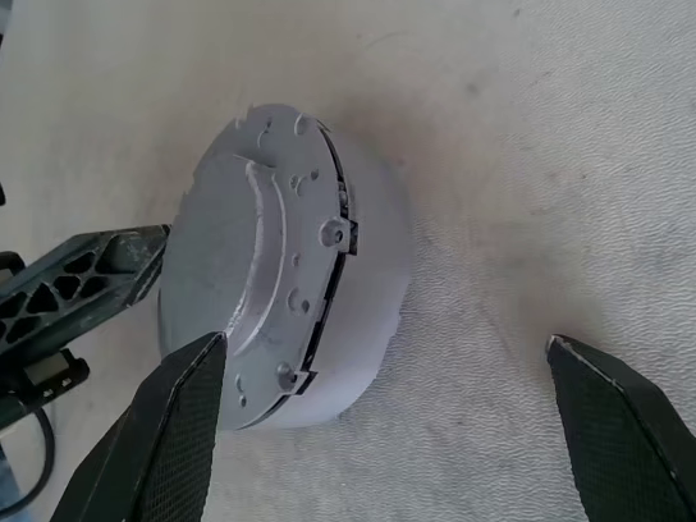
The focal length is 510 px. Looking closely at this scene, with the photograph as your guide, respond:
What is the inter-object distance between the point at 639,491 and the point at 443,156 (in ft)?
0.311

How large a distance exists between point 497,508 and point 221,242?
3.62 inches

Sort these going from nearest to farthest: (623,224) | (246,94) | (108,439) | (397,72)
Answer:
1. (108,439)
2. (623,224)
3. (397,72)
4. (246,94)

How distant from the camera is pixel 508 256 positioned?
124 millimetres

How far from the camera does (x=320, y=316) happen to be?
108mm

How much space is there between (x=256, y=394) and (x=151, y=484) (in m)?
0.052

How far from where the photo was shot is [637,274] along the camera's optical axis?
106mm

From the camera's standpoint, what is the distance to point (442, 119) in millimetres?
145

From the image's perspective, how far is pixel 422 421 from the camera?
13.1 centimetres

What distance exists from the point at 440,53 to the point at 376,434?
4.41 inches

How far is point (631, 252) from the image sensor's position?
107mm

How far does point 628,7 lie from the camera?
11.8 centimetres

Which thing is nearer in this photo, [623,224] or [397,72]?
[623,224]

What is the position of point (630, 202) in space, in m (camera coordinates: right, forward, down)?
(0.059, 0.107, -0.012)

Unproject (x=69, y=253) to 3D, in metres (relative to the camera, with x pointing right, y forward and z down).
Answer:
(-0.086, 0.151, -0.002)

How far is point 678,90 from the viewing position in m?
0.107

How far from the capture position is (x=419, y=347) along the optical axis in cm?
13.6

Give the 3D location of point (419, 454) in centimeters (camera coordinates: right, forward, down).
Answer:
(1.8, 12.9, 5.0)

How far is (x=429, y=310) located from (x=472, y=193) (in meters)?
0.033

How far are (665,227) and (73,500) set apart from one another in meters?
0.114

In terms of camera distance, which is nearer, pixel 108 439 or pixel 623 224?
pixel 108 439

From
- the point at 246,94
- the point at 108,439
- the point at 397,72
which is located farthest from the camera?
the point at 246,94
